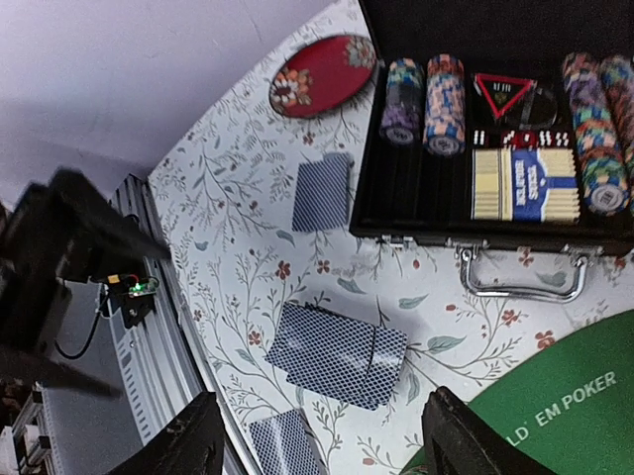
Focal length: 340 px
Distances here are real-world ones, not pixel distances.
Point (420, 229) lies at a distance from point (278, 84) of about 31.1 centimeters.
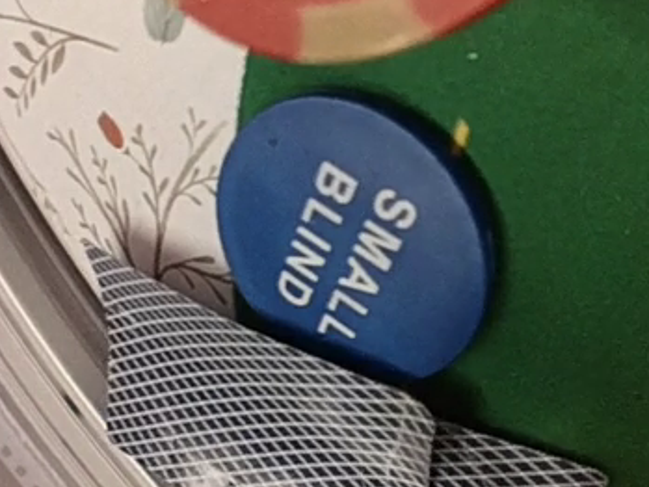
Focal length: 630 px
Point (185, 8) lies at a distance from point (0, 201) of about 16.4 centimeters.
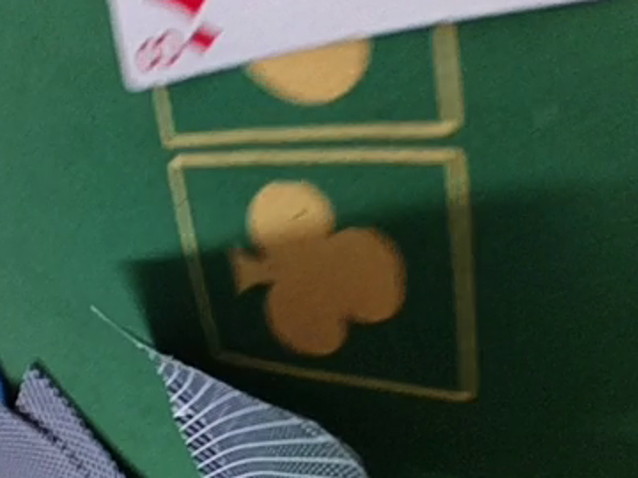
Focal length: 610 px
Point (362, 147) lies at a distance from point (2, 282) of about 13.2 centimeters.
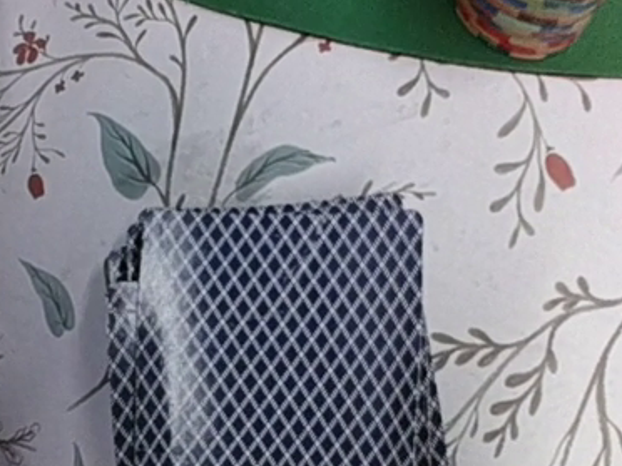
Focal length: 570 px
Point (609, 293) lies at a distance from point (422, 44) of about 8.3 centimeters.
